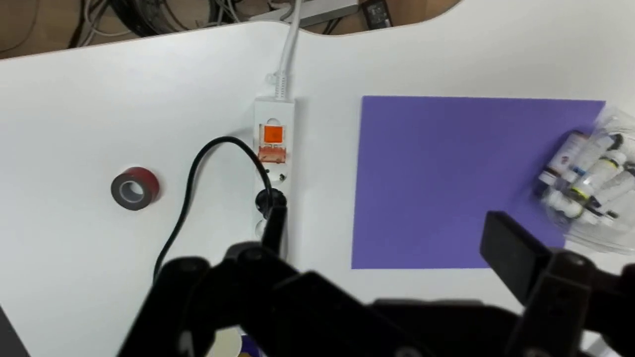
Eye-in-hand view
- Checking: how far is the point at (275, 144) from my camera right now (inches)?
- approx. 17.3 inches
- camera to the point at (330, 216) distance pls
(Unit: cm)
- approx. 51.6 centimetres
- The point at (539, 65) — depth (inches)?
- approx. 18.2 inches
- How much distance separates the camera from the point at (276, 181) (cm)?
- approx. 45.7 centimetres
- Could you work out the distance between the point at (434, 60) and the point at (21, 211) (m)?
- approx. 0.573 metres
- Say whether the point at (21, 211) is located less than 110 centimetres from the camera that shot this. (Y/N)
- Y
